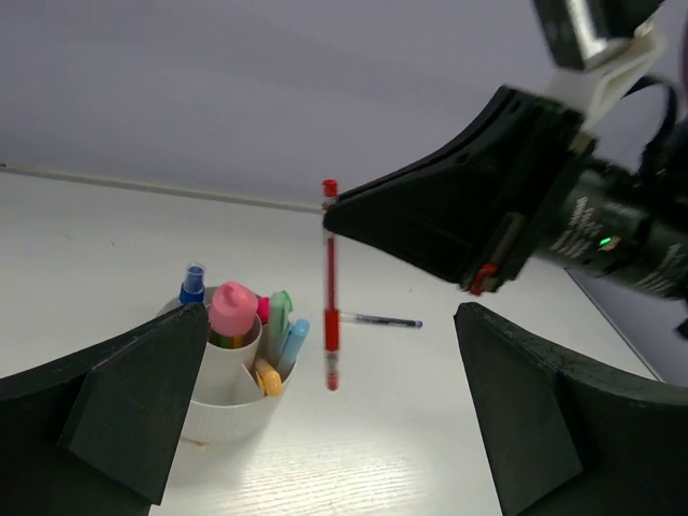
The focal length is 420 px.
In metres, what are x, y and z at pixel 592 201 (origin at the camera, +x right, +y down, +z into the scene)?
(0.119, -0.030, 0.202)

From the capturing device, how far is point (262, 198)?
801mm

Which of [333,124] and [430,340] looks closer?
[430,340]

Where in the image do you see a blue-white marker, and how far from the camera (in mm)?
[194,283], 395 mm

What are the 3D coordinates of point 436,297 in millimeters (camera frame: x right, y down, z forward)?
(155, 57, 727)

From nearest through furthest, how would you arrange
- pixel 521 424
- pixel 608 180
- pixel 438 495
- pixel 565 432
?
pixel 565 432 → pixel 521 424 → pixel 608 180 → pixel 438 495

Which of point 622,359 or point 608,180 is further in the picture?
point 622,359

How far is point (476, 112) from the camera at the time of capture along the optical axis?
2.588 feet

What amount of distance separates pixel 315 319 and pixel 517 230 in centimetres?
42.3

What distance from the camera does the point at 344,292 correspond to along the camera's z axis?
0.659 metres

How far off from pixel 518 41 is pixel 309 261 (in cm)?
52.1

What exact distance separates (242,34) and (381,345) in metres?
0.494

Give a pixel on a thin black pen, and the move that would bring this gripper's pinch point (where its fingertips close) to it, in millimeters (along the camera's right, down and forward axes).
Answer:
(382, 319), offset (59, 68, 489)

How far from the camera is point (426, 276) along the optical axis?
2.494 ft

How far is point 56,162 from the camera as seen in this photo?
667 mm

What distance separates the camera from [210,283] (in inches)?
22.84

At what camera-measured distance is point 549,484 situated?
0.273ft

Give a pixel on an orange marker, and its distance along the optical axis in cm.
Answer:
(267,376), 37.2 cm

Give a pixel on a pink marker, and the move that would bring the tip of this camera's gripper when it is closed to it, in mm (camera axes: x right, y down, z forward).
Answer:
(233, 310), offset (-96, 25, 228)

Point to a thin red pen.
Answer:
[331, 312]

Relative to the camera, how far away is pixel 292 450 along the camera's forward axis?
0.447 meters

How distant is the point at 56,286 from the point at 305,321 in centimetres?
32.0

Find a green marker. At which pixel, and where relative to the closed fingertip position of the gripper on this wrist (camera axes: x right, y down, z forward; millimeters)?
(280, 314), offset (-60, 33, 265)
